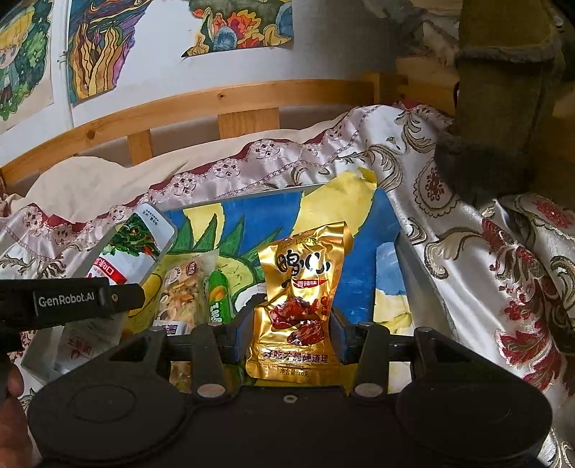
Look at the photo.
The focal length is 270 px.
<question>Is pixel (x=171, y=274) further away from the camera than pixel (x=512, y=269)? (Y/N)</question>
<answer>Y</answer>
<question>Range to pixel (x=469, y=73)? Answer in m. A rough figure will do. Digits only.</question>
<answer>0.15</answer>
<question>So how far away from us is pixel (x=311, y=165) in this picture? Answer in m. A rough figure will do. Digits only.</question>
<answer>0.37</answer>
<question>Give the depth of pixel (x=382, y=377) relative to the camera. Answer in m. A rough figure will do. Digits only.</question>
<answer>0.06</answer>
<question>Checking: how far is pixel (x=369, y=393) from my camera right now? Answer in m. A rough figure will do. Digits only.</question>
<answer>0.05</answer>
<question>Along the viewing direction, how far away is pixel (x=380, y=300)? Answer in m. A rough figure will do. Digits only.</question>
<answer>0.18</answer>
